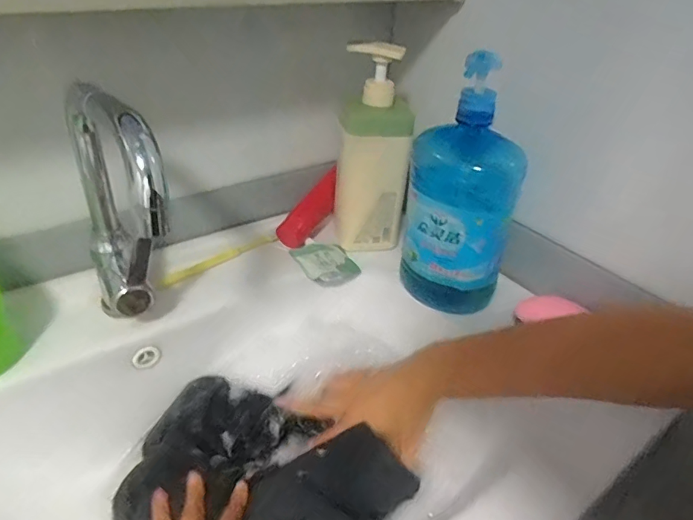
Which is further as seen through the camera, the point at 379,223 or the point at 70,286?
the point at 379,223

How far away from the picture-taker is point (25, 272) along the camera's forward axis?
0.510 metres

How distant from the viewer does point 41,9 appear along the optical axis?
0.333m

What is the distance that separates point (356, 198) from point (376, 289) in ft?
0.376

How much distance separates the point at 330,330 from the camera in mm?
595

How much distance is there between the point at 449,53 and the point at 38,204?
49.2 centimetres

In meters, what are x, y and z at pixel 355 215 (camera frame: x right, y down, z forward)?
(0.011, -0.056, 0.605)

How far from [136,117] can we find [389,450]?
338 millimetres

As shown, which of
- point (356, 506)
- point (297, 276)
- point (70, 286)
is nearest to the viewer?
point (356, 506)

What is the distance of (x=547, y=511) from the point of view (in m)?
0.356

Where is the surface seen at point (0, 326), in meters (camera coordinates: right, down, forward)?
(-0.308, 0.059, 0.427)

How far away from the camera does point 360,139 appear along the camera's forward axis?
0.539m

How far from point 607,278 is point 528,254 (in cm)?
9.7

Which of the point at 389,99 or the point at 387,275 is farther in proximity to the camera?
the point at 387,275

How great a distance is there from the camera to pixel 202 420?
500 millimetres

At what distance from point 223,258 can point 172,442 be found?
8.31 inches

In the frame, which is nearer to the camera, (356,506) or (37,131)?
(356,506)

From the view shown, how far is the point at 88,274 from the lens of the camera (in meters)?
0.514

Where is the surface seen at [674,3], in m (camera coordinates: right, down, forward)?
(0.375, -0.293, 0.548)

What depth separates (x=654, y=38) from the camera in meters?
0.642

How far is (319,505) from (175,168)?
0.391 metres

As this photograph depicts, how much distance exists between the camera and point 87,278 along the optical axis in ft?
1.680

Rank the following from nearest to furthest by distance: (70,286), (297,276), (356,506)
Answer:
(356,506) < (70,286) < (297,276)
